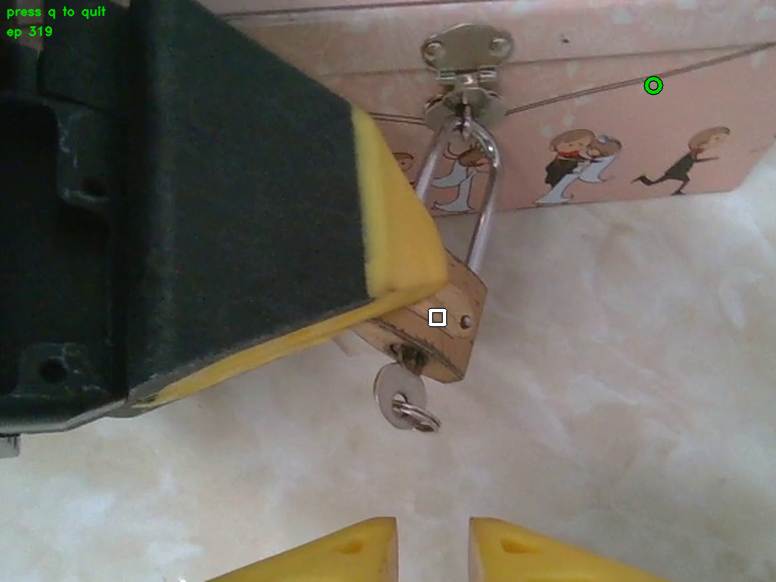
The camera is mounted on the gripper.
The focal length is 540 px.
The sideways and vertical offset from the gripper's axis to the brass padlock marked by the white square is 0 inches to the left and 1 inch up.
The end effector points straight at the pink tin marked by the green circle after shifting 2 inches to the right and 3 inches up.
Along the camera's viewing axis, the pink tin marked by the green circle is 6 inches out.
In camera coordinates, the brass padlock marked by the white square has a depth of 5 inches.
